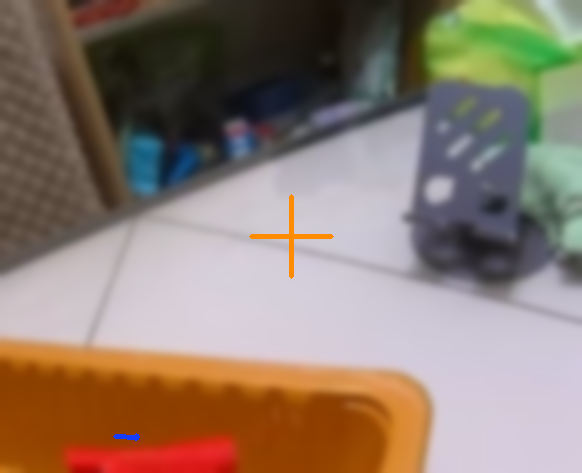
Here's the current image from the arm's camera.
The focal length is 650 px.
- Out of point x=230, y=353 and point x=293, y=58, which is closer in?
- point x=230, y=353
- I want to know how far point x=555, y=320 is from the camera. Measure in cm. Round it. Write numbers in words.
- thirty-two centimetres
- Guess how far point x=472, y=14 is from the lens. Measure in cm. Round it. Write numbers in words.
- forty-eight centimetres
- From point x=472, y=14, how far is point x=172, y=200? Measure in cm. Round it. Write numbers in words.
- twenty-seven centimetres
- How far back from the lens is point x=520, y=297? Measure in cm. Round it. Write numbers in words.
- thirty-four centimetres
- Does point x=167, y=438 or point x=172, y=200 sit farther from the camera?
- point x=172, y=200
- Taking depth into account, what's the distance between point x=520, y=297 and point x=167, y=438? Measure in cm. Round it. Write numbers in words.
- twenty centimetres
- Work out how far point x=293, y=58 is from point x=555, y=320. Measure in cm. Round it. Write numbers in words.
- one hundred eleven centimetres
